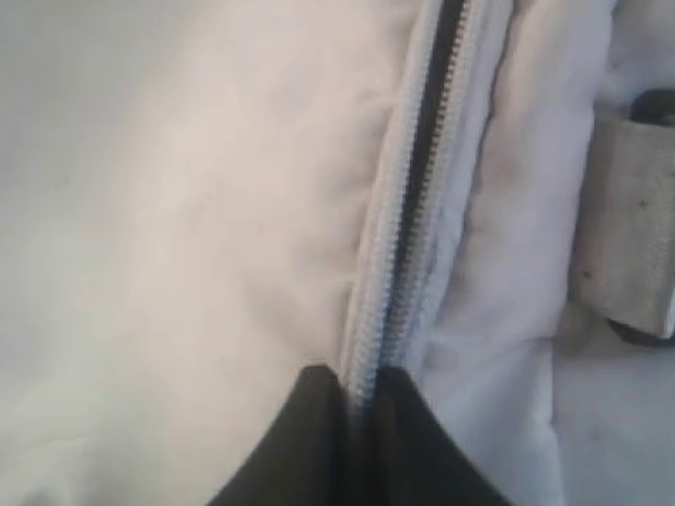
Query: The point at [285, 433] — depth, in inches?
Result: I'd say 3.7 in.
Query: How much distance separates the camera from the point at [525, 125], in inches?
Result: Its depth is about 5.3 in.
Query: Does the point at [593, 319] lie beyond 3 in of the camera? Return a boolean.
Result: True
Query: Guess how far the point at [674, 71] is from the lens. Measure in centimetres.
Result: Depth: 14.9 cm.
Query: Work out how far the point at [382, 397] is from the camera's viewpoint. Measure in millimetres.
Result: Close to 104 mm.
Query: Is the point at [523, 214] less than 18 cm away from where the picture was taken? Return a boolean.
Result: True
